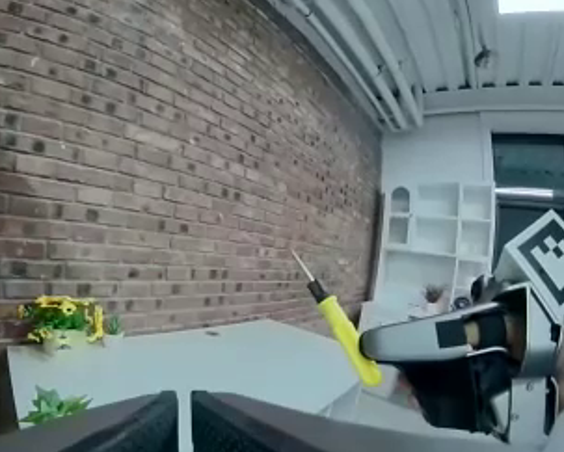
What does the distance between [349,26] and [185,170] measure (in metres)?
1.486

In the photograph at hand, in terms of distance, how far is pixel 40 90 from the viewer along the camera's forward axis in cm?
54.6

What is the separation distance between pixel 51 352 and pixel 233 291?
0.820 m

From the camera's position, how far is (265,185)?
141.1 centimetres

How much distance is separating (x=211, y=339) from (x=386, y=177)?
9.126 feet

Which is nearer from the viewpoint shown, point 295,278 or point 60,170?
point 60,170

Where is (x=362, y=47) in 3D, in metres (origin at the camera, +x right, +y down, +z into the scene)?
(0.604, -1.199, 1.875)

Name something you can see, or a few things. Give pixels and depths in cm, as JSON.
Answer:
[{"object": "screwdriver", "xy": [341, 330], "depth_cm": 23.2}]

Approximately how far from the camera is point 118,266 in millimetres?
766

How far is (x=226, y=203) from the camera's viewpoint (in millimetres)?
1176

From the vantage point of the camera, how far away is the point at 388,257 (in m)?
2.914

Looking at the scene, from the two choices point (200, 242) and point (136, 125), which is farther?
point (200, 242)

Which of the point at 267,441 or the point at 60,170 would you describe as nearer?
the point at 267,441

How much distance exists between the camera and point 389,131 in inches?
126.96

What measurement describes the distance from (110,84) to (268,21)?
3.671 ft

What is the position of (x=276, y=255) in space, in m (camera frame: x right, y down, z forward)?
(-0.026, 0.156, 1.511)

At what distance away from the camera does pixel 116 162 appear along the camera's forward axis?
29.79 inches

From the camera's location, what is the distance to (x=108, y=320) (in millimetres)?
677
